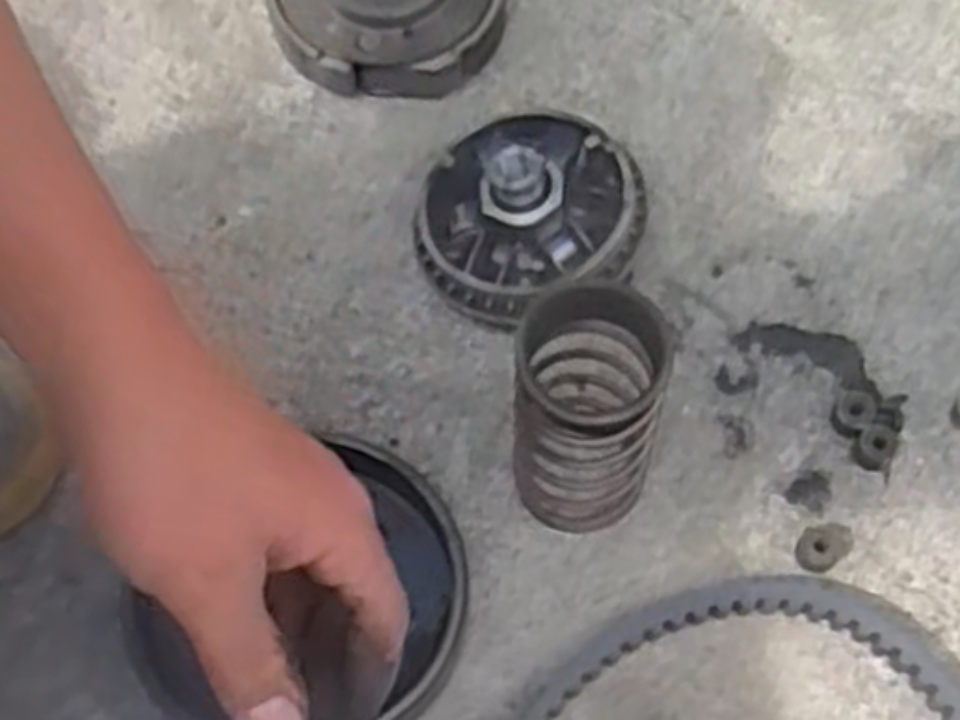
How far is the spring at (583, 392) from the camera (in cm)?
53.5
